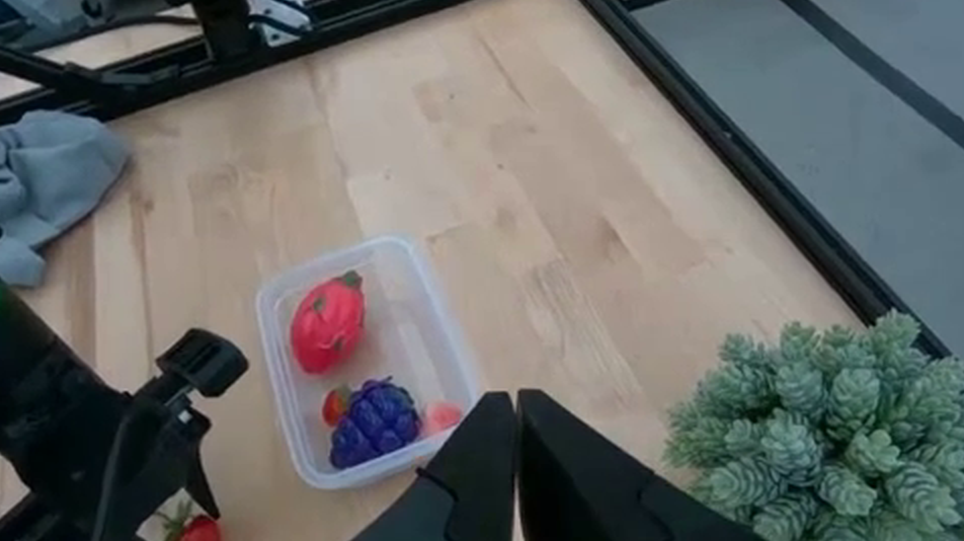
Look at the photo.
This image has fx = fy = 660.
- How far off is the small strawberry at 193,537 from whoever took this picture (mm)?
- Roughly 399 mm.
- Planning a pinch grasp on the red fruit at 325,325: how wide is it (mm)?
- Roughly 50 mm.
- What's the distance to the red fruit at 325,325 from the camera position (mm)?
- Roughly 454 mm.
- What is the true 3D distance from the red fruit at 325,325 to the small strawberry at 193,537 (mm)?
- Roughly 157 mm.
